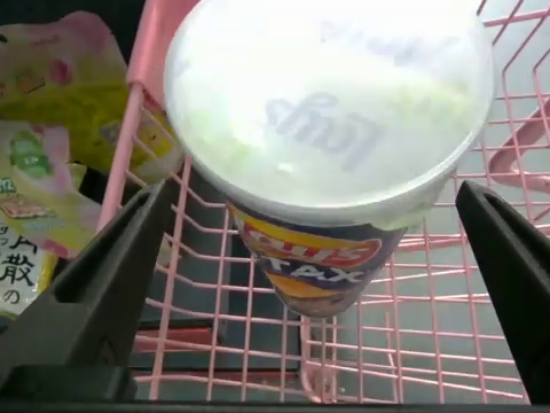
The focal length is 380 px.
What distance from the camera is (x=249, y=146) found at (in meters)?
0.068

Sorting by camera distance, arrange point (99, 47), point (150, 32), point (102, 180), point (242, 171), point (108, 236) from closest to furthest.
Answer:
point (242, 171)
point (108, 236)
point (150, 32)
point (99, 47)
point (102, 180)

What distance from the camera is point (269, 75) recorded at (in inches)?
2.89

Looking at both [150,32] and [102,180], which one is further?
[102,180]

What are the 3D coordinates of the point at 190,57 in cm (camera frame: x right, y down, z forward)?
(-1.7, -3.0, 7.6)

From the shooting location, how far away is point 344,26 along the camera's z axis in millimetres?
76

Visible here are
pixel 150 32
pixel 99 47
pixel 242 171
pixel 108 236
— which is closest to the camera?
pixel 242 171

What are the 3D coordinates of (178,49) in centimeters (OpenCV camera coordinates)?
(-2.0, -3.3, 7.9)

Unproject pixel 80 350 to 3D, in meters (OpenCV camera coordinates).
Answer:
(-0.036, 0.027, 0.070)

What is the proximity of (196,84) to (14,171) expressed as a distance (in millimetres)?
261

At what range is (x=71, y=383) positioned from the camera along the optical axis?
6.1 centimetres

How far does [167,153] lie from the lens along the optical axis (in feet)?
1.233

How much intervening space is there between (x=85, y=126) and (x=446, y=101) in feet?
1.132

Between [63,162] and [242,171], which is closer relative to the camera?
[242,171]

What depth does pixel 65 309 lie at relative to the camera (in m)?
0.075

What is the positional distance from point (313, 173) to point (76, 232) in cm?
31.3

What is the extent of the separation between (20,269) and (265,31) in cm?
45.6

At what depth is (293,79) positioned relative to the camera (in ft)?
0.238

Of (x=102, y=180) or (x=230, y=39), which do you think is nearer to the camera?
(x=230, y=39)

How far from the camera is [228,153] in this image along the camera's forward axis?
68 millimetres

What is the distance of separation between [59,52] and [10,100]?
0.070m

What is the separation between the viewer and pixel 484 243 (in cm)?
10.5
